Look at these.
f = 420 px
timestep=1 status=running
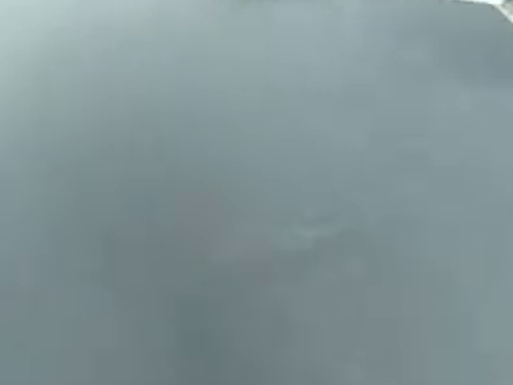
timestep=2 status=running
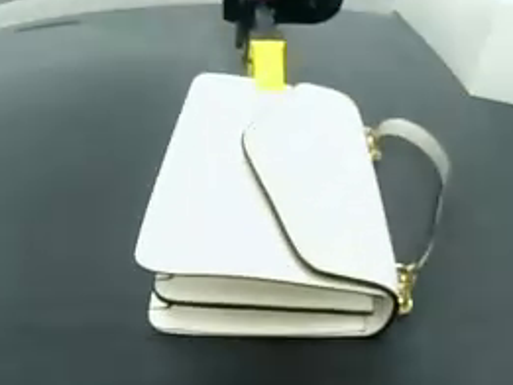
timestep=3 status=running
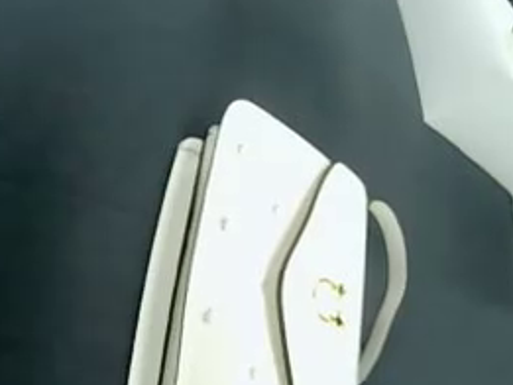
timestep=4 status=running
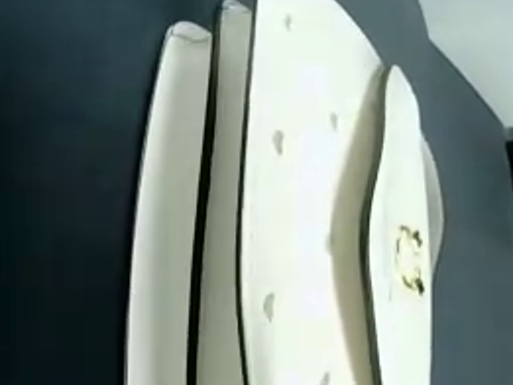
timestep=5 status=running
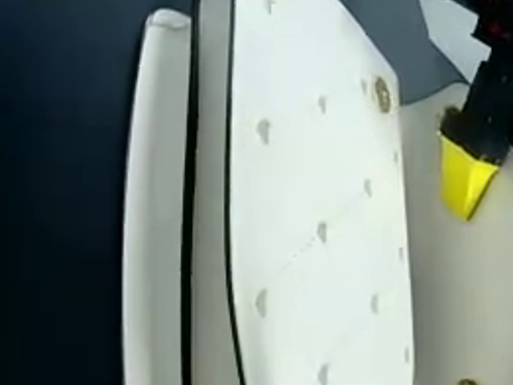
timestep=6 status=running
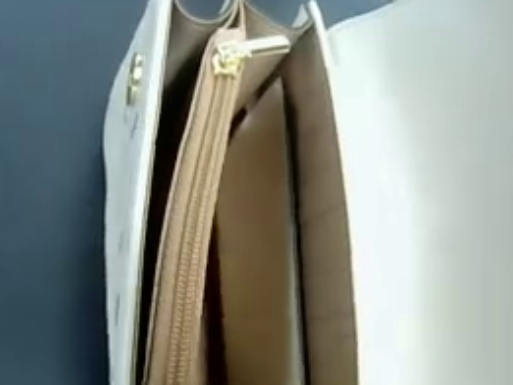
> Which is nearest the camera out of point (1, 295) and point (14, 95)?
point (1, 295)
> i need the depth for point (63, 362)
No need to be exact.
about 169mm
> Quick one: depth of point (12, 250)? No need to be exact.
about 172mm
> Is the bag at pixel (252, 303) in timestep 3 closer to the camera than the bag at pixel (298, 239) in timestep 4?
no
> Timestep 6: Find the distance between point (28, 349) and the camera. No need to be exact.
about 163mm
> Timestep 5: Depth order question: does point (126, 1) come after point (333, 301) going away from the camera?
yes
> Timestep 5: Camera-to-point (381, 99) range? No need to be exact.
about 198mm
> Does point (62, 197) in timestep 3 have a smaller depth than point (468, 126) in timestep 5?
no
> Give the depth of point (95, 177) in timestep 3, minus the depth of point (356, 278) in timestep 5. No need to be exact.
87mm
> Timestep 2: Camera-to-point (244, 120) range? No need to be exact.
about 275mm
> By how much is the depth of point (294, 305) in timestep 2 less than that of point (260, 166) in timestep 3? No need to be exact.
32mm
